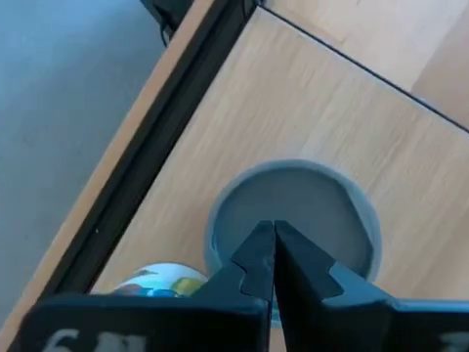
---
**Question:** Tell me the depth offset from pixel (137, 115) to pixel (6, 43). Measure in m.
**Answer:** ~0.879 m

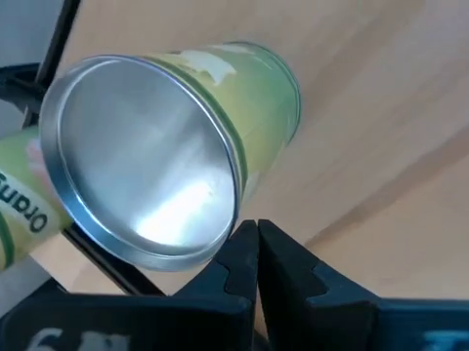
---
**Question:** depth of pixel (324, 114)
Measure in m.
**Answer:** ~0.163 m

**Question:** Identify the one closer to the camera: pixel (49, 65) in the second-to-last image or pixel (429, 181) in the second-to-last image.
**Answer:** pixel (429, 181) in the second-to-last image

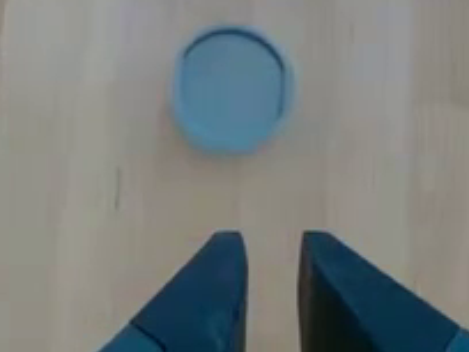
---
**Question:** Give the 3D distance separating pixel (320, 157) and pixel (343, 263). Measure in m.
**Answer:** ~0.332 m

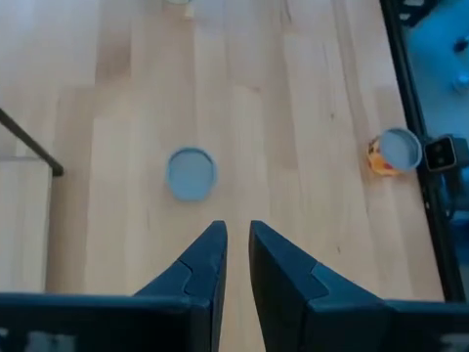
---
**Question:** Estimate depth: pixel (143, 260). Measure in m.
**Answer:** ~0.380 m

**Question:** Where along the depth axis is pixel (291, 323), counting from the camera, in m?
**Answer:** ~0.066 m

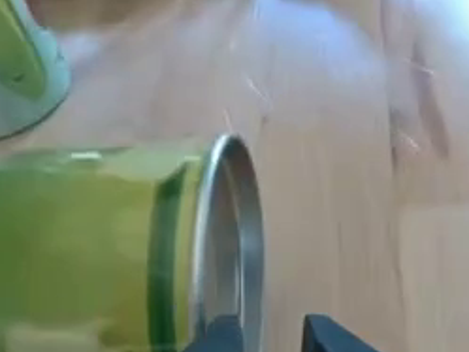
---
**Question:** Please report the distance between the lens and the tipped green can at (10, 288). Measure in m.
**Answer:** ~0.112 m

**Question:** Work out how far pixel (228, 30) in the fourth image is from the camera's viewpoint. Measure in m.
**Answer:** ~0.502 m

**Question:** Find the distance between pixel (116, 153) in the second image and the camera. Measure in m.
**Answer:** ~0.131 m

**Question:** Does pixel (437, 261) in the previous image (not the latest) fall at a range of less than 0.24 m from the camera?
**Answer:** nope

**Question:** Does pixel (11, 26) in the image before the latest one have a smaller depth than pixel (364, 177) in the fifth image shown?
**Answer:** nope

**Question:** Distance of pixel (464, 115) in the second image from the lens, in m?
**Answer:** ~0.142 m

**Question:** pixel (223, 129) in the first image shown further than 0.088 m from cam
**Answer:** yep

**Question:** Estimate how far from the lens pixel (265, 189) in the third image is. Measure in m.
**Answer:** ~0.416 m

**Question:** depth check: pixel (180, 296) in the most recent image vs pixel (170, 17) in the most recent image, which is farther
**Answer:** pixel (170, 17) in the most recent image

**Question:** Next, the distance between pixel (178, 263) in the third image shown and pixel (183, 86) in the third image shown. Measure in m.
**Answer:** ~0.095 m

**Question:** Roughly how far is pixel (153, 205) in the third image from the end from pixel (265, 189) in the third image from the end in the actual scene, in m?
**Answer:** ~0.063 m

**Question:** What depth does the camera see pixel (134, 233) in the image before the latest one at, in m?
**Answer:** ~0.386 m

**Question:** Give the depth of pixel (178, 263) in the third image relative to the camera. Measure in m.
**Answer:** ~0.402 m

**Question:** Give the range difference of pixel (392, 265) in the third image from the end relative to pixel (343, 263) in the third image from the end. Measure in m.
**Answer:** ~0.325 m

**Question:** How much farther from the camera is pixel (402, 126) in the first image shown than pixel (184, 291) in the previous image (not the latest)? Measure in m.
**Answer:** 0.081 m

